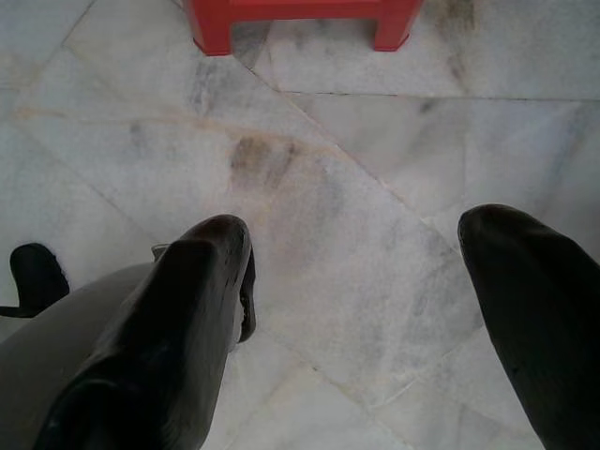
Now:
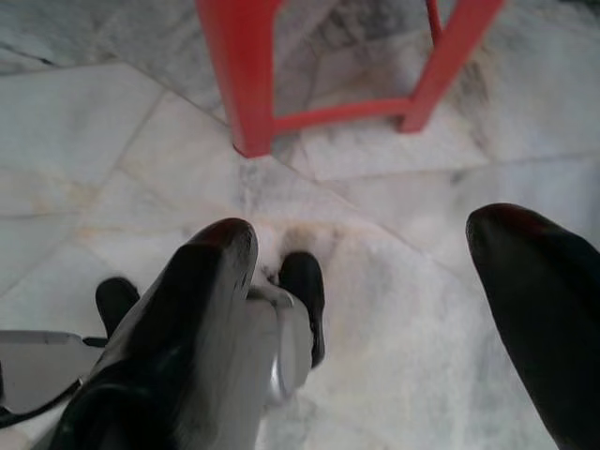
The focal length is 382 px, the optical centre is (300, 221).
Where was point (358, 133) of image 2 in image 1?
[330, 44]
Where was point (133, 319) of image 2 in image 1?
on the gripper
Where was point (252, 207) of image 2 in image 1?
[207, 110]
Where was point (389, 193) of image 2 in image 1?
[353, 113]
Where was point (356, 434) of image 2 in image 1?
[287, 351]
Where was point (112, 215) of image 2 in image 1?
[56, 98]
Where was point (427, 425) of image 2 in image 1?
[358, 350]
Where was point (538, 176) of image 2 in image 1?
[511, 117]
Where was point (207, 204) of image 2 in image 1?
[159, 100]
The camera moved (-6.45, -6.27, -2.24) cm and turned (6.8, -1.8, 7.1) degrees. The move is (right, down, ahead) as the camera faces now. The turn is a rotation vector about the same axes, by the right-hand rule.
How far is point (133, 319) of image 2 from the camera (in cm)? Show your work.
Same point in image 1: it moves with the camera, so can't triangulate
Depth ≈ 6.0 cm
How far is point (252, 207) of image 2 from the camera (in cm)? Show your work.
Same point in image 1: (207, 110)
Lens distortion: small
With the camera's turn undone = (207, 110) rotated by (-6.8, 1.8, -7.1) degrees = (212, 169)
Parallax in x = 212 - 252 = -40 px
Pixels from centre = 212 - 300 = -88 px
Depth = (focal length * move right - pixels from centre * move ahead) / parallax = (382 * (-6.45) - (-88) * (-2.24)) / (-40) = (-2463.9 - 197.12) / (-40) = -2661.02 / (-40) = 66.5 cm
